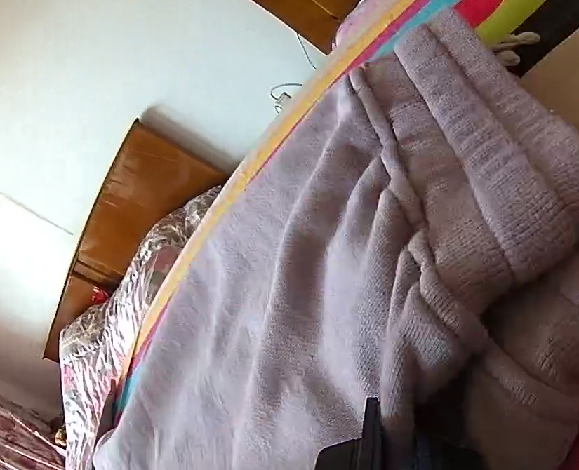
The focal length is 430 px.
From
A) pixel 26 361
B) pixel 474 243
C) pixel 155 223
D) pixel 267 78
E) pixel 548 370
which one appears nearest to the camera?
pixel 548 370

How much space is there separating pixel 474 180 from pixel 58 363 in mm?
2736

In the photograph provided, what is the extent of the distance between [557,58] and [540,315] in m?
0.136

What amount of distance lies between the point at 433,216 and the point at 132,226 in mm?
1872

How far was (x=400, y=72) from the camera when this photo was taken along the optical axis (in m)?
0.189

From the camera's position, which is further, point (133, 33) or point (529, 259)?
point (133, 33)

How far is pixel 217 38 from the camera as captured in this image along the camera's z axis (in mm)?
1511

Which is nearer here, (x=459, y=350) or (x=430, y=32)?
(x=459, y=350)

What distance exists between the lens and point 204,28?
58.48 inches

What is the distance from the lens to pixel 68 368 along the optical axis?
1877mm

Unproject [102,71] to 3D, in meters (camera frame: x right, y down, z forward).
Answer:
(-0.775, -0.665, 1.535)

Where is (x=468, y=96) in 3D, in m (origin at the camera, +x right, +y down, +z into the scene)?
(0.063, -0.054, 0.147)

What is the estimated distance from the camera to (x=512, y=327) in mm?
102

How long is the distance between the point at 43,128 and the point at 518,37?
6.268ft

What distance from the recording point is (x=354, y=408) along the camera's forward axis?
0.413 ft

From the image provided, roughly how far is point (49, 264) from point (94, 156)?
0.641 meters

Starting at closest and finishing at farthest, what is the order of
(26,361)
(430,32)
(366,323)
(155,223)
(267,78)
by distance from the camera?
1. (366,323)
2. (430,32)
3. (267,78)
4. (155,223)
5. (26,361)

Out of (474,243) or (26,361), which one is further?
(26,361)

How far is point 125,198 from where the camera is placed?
177.6 centimetres

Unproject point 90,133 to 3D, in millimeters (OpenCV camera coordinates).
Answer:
(-858, -447, 1667)

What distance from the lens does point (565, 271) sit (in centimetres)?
9.8

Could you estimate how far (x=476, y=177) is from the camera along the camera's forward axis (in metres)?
0.121
